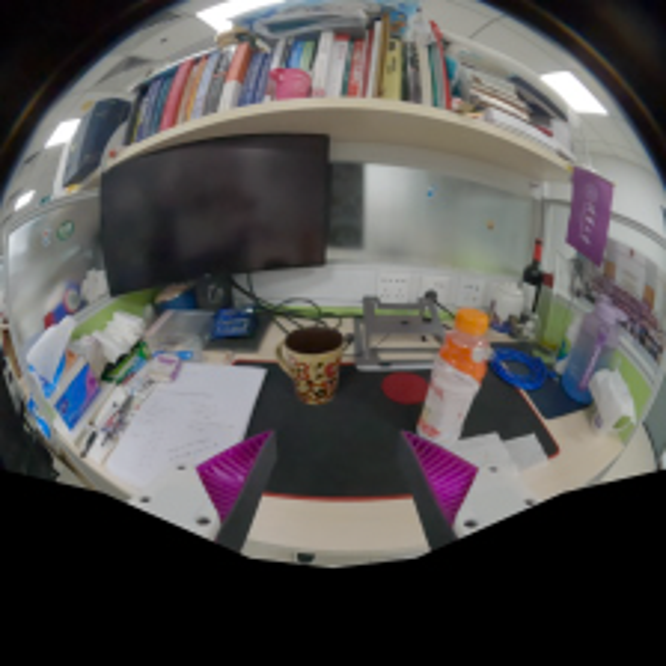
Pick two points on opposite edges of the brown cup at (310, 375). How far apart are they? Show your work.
True span ≈ 12.2 cm
Edges: (310, 328), (310, 402)
Apparent span = 402 − 328 = 74 px
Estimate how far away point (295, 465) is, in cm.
31.1
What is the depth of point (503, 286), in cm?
58.3
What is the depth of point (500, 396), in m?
0.419
